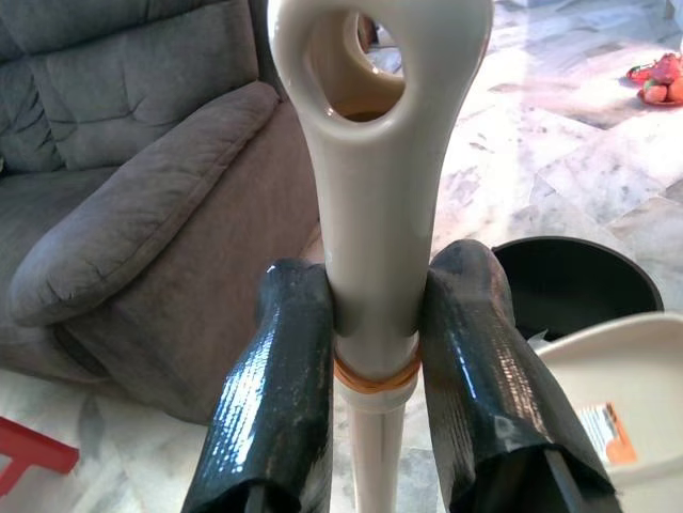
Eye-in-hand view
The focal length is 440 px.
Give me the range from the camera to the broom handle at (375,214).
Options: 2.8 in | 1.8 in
2.8 in
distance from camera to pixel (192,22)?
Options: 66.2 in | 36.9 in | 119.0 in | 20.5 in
36.9 in
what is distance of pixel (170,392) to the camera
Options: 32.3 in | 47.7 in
32.3 in
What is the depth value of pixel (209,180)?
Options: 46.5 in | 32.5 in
32.5 in
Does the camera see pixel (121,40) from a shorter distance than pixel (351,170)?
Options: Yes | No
No
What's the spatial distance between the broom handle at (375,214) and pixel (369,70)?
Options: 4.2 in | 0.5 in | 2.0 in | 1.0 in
1.0 in
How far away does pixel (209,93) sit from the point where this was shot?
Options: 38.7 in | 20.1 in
38.7 in
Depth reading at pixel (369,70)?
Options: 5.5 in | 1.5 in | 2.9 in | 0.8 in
2.9 in
